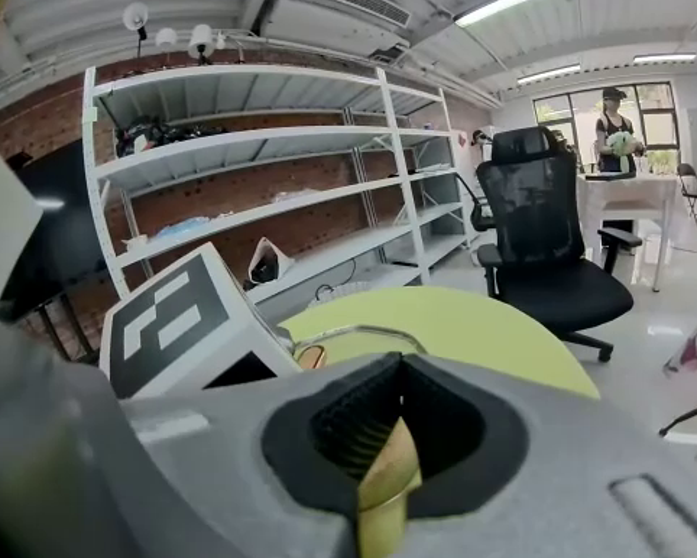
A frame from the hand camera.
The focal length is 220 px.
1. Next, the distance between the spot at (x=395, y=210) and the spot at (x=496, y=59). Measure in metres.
Close to 3.14 meters.
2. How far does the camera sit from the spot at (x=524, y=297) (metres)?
I'd estimate 0.68 meters.
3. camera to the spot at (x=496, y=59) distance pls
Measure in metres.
About 1.89 meters from the camera.
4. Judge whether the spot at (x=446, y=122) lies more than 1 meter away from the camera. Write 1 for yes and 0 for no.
1
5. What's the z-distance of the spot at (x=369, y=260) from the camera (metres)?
Roughly 2.39 meters.
